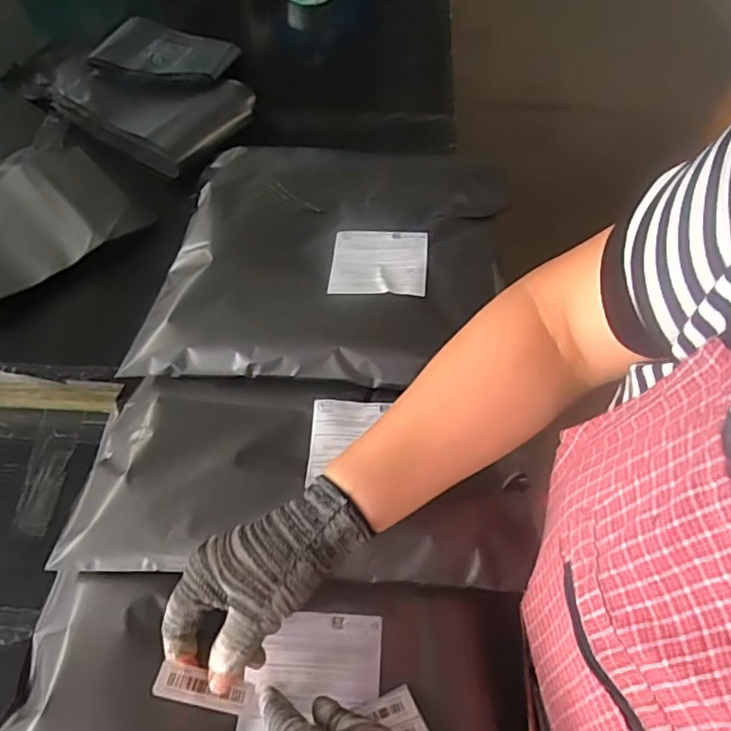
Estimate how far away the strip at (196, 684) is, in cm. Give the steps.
Edges: (156, 676), (251, 699)
True size ~ 6.4 cm
Size in the image = sqrt((251 - 156)**2 + (699 - 676)**2) = 98 px
Focal length ~ 580 px
Distance = focal length * true size / size in the image = 580 * 6.4 / 98 = 37.9 cm
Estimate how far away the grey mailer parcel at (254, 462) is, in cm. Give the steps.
Edges: (89, 471), (548, 491)
True size ~ 39.8 cm
Size in the image = sqrt((548 - 89)**2 + (491 - 471)**2) = 459 px
Distance = focal length * true size / size in the image = 580 * 39.8 / 459 = 50.3 cm
